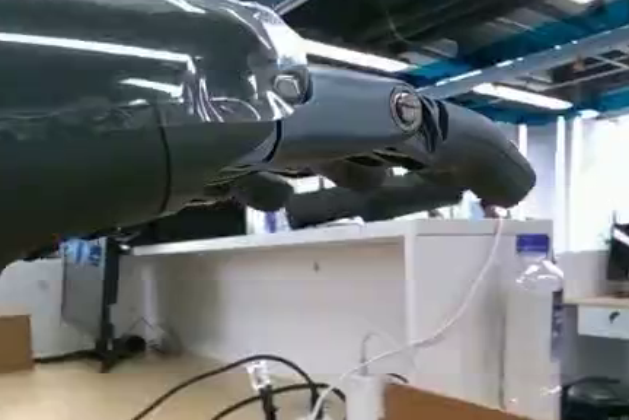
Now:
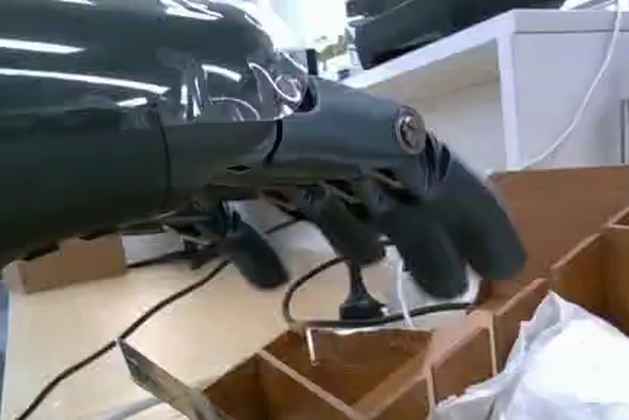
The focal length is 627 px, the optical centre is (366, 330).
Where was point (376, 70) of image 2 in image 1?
[301, 233]
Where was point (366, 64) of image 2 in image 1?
[293, 226]
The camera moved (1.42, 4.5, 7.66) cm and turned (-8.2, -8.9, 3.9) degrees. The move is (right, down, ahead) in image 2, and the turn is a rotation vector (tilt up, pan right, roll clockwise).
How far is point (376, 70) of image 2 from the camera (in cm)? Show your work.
Same point in image 1: (301, 233)
Lens distortion: small
With the camera's turn undone = (301, 233) rotated by (8.2, 8.9, -3.9) degrees = (388, 140)
Disparity in y = 140 - 70 = 70 px
Pixels from centre = 140 - 330 = -190 px
Depth = (focal length * move down - pixels from centre * move ahead) / disparity = (627 * 4.5 - (-190) * 7.66) / 70 = (2821.5 - (-1455.4)) / 70 = 4276.9 / 70 = 61.1 cm
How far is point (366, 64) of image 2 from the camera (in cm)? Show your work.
Same point in image 1: (293, 226)
Lens distortion: small
With the camera's turn undone = (293, 226) rotated by (8.2, 8.9, -3.9) degrees = (380, 134)
Disparity in y = 134 - 64 = 70 px
Pixels from centre = 134 - 330 = -196 px
Depth = (focal length * move down - pixels from centre * move ahead) / disparity = (627 * 4.5 - (-196) * 7.66) / 70 = (2821.5 - (-1501.36)) / 70 = 4322.86 / 70 = 61.8 cm
